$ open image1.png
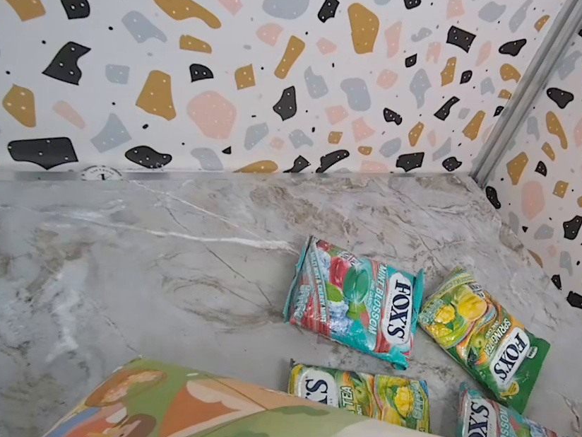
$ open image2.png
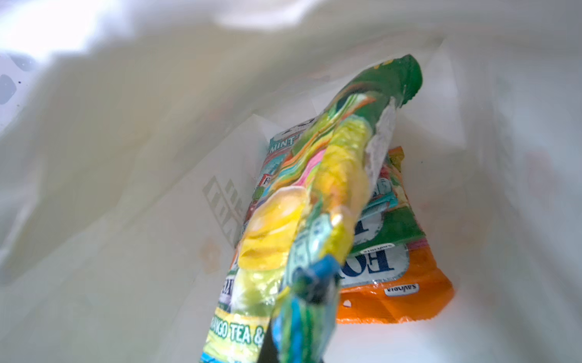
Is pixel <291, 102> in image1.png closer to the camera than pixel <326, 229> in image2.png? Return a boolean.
False
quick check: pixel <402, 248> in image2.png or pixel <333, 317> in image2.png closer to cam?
Pixel <333, 317> in image2.png
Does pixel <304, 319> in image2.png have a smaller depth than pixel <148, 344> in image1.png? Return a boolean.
True
